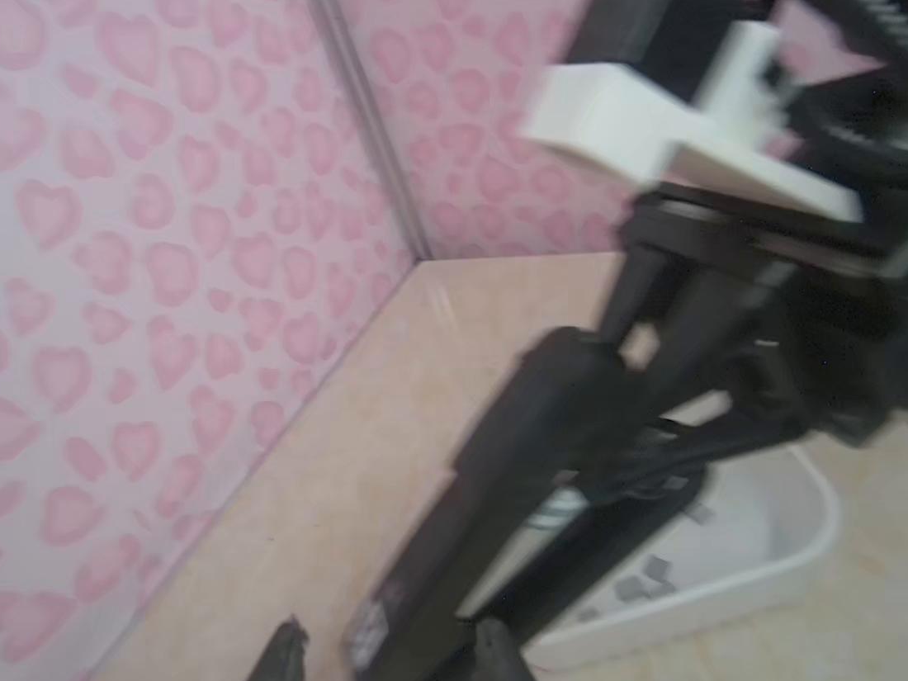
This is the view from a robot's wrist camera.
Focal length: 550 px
- If the image were mistakenly rotated 180 degrees, which side of centre would the staples at pixel <646, 580> land on, right or left?
- Left
- Say the staples at pixel <646, 580> is blown leftward. Does it drift toward the middle or the edge of the image?
- The middle
